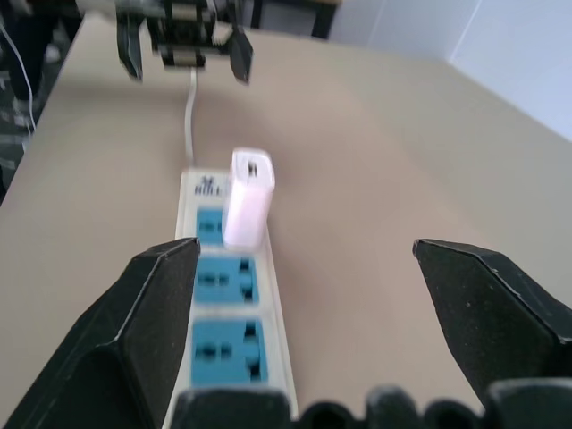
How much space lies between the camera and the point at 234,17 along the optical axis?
297 millimetres

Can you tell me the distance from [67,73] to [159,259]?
435 millimetres

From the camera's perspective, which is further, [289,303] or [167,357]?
[289,303]

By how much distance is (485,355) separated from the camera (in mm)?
72

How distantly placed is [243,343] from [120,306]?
0.433 feet

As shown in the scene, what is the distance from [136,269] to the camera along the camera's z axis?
0.072 metres

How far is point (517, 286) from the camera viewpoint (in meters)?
0.067

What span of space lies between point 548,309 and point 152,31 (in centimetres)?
32.1

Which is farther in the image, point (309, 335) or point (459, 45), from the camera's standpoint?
point (459, 45)

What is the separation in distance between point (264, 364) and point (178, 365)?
106 millimetres

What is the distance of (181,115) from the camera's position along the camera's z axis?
0.387 m

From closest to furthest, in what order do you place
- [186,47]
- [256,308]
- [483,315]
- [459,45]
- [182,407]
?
[182,407]
[483,315]
[256,308]
[186,47]
[459,45]

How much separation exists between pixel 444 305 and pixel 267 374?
0.115 m

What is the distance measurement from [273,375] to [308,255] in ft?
0.362

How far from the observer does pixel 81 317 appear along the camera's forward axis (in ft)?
0.202

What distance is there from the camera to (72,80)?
1.303ft

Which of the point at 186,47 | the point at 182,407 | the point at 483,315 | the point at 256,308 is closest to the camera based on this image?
the point at 182,407

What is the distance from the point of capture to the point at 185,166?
0.324 m

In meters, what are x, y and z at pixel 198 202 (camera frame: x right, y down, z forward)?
(-0.059, -0.008, 0.253)

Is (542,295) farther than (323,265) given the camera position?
No

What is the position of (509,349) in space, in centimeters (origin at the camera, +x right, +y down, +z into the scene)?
(4.3, 2.5, 6.6)

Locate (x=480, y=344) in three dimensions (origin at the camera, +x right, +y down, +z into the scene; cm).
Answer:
(4.2, 2.7, 7.3)

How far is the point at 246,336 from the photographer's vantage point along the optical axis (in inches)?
7.36
